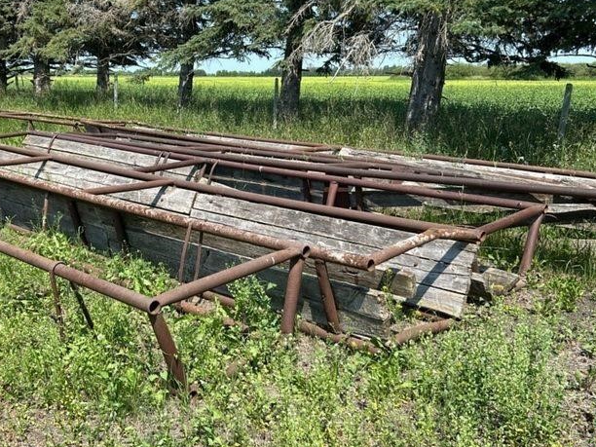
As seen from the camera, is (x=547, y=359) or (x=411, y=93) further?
(x=411, y=93)

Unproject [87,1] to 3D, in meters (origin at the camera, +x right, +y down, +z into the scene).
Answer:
(-6.11, -6.46, 16.20)

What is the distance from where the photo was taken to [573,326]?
4.40m

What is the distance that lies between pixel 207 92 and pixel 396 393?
57.9 feet

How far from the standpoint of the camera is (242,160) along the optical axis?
6.51m

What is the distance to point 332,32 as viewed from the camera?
10.6 m

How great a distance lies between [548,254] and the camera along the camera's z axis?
579 centimetres

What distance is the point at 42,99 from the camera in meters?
17.5

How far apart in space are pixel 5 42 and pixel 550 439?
19.9 m

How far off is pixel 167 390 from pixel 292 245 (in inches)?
40.1

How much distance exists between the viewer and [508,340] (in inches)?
144

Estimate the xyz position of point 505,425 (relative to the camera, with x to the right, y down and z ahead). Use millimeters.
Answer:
(963, 948, 2885)

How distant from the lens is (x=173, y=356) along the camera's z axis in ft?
9.34

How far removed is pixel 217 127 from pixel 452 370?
1053cm

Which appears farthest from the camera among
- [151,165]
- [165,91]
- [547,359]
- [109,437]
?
[165,91]

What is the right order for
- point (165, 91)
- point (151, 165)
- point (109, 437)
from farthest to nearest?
point (165, 91)
point (151, 165)
point (109, 437)

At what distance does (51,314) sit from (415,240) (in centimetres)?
246

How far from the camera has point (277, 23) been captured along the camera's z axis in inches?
486

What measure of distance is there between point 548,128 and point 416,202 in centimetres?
500

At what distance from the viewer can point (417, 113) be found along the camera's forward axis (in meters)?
11.1

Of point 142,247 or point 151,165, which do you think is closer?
point 142,247

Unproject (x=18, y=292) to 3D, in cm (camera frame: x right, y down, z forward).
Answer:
(-210, 52, 412)

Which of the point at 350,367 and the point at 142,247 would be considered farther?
the point at 142,247
